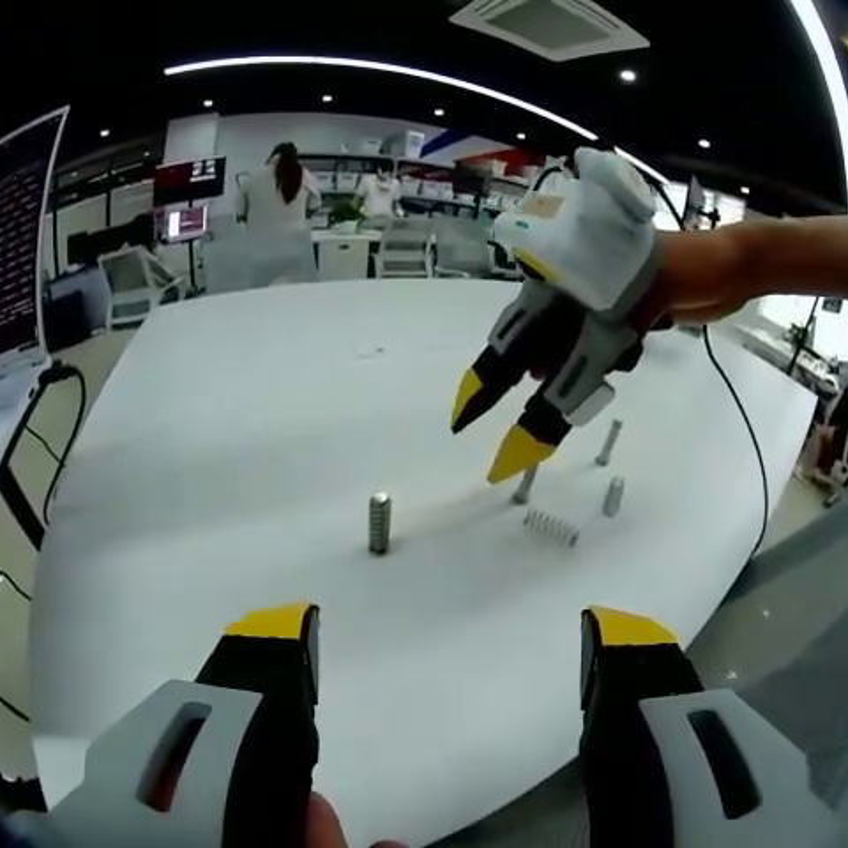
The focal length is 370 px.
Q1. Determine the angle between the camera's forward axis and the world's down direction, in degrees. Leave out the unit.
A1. 58

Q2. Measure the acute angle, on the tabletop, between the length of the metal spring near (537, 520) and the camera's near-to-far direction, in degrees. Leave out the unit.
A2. 59

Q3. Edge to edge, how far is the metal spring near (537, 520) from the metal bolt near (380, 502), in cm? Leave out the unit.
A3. 12.5

